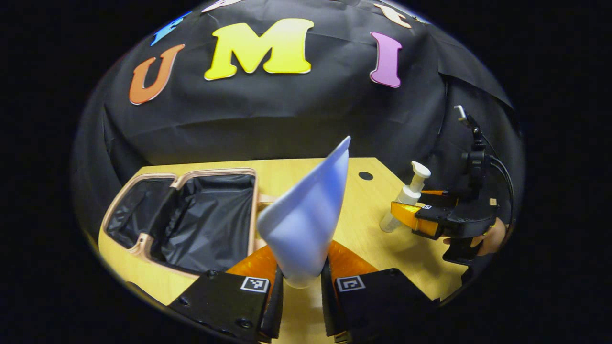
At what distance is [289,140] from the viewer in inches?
19.25

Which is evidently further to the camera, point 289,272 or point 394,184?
point 394,184

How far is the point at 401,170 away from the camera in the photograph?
0.643m

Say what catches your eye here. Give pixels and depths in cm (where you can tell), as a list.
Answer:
- pale tube [306, 215]
- open suitcase [191, 215]: 26.7 cm

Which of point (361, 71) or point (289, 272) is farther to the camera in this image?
point (361, 71)

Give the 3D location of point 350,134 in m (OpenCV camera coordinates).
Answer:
(0.164, -0.162, 0.515)

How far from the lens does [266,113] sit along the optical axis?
0.413 meters

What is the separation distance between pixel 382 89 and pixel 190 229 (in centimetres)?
73.9

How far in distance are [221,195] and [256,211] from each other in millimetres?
162

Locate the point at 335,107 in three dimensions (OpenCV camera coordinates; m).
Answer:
(0.099, -0.244, 0.442)

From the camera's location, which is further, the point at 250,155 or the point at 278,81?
the point at 250,155

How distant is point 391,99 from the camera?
0.441m

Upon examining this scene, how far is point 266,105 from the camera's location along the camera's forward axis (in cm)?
39.9

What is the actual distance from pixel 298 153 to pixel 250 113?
0.224 meters

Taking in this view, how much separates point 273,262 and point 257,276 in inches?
0.90

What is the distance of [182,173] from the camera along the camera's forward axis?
400mm

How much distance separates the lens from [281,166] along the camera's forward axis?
0.491 metres

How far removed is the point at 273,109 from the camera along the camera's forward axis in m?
0.409
